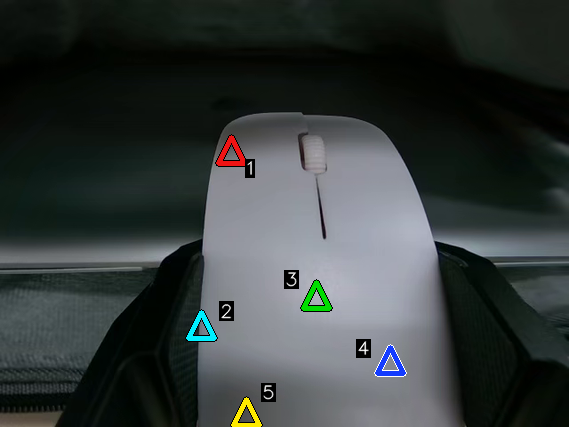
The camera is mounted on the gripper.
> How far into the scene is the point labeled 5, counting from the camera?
7.0 cm
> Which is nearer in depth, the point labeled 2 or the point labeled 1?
the point labeled 2
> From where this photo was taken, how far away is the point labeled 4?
7.4 cm
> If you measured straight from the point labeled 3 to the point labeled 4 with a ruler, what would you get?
2.1 cm
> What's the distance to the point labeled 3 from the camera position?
7.8 cm
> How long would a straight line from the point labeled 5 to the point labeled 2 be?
2.0 cm
